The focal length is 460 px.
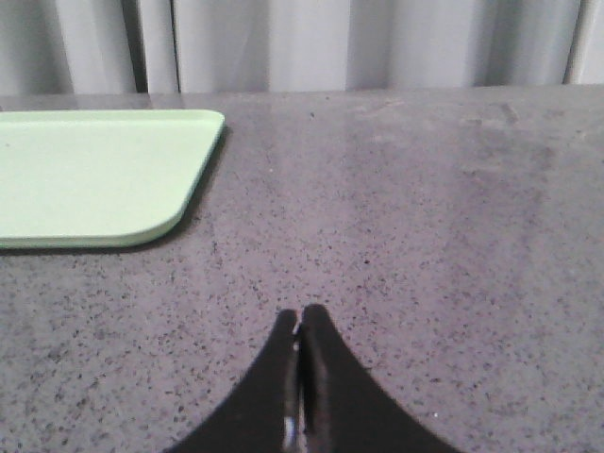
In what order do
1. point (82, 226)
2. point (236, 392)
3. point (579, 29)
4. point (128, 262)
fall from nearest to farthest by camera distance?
point (236, 392) → point (128, 262) → point (82, 226) → point (579, 29)

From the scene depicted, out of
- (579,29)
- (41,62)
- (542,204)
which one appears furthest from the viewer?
(41,62)

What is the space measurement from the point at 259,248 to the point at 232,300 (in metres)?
0.051

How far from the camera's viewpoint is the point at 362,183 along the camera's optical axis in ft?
1.209

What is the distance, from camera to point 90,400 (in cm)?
19.2

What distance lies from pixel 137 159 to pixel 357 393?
0.384 m

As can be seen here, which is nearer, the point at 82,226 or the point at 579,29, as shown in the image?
the point at 82,226

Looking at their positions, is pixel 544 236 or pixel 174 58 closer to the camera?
pixel 544 236

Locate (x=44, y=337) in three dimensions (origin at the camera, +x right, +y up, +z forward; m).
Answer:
(-0.122, -0.058, 0.225)

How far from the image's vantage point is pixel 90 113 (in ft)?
1.678

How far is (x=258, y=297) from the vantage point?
0.247m

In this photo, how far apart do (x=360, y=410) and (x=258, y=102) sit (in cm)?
54.2

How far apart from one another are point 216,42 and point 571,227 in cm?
48.5

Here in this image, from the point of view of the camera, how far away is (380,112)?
0.537 metres

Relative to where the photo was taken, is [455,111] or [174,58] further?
[174,58]

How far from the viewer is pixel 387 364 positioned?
0.205 metres

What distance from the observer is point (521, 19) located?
597 millimetres

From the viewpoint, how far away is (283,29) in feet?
1.992

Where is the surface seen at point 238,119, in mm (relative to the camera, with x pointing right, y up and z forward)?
(-69, 108, 524)

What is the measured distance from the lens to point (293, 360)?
8.7cm

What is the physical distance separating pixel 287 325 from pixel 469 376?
130mm

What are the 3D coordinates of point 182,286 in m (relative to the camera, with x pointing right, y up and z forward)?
(-0.064, -0.039, 0.257)

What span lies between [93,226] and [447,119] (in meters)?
0.374
